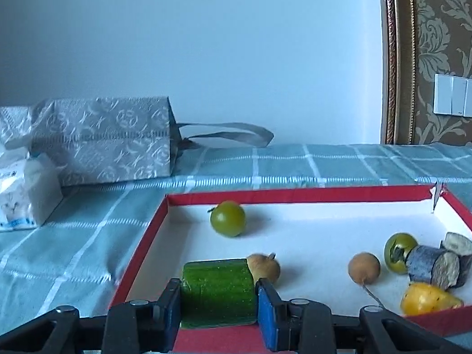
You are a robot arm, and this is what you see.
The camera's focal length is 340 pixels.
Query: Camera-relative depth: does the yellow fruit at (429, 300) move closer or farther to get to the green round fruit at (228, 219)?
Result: farther
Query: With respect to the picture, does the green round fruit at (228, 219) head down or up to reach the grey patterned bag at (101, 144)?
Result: up
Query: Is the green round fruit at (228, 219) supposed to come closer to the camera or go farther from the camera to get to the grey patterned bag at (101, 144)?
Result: farther
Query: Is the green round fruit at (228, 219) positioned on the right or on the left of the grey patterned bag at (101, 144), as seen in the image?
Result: right
